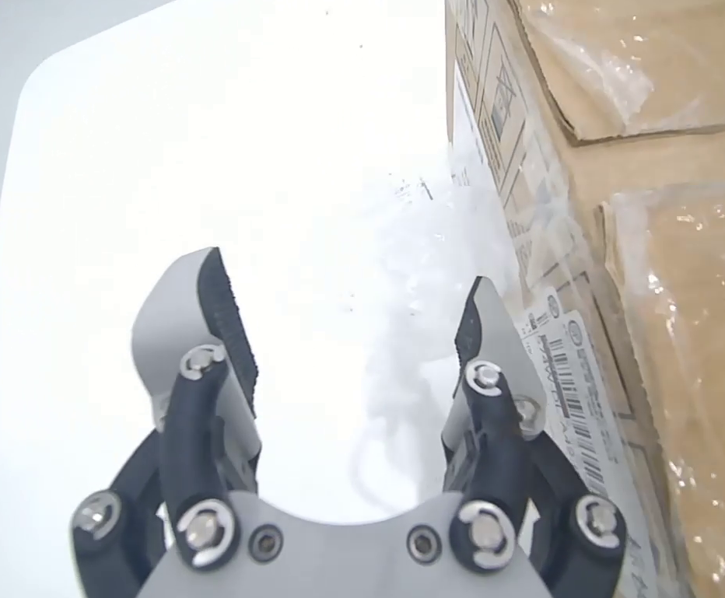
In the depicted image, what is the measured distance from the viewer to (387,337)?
0.25 m

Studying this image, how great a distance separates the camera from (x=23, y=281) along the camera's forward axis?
1.065ft

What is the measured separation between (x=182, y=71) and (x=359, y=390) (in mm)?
337

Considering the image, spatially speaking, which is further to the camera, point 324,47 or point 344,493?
point 324,47

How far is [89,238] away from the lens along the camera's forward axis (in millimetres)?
318

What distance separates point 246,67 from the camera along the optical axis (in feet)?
1.04

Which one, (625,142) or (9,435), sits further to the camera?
(9,435)

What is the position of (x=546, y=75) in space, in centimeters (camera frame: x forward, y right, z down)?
(12.0, 6.2, -7.4)

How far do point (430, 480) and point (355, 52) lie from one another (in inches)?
12.74

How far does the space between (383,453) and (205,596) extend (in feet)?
0.60

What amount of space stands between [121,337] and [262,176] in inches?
6.77

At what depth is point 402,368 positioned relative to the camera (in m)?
0.24

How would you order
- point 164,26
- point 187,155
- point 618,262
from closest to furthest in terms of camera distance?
point 618,262
point 187,155
point 164,26

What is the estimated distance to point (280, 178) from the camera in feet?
0.94

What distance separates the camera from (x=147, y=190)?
314mm

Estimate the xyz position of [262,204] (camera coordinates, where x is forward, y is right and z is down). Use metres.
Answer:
(0.287, -0.078, -0.074)

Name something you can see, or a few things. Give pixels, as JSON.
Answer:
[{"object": "white barcode label", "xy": [565, 366]}]

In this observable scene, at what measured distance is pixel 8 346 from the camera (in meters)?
0.31
